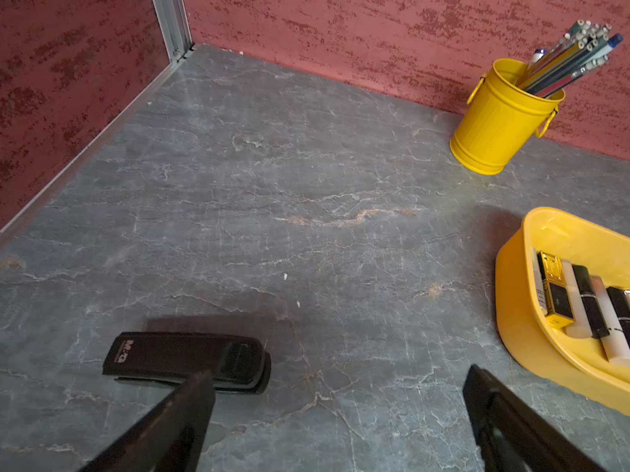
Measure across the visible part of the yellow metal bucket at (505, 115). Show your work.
Actual size ≈ 9.5 cm
Edge pixels: (469, 98), (529, 137)
Size in pixels = √((529 - 469)² + (137 - 98)²) = 72 px
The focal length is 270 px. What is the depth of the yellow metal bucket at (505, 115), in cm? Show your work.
Distance from the camera = focal length · actual size / size in pixels = 270 · 9.5 / 72 = 35.6 cm
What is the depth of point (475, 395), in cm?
8.9
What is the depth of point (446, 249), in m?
0.32
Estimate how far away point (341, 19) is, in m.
0.44
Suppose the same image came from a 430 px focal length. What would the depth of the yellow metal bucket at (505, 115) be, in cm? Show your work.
Distance from the camera = focal length · actual size / size in pixels = 430 · 9.5 / 72 = 56.7 cm
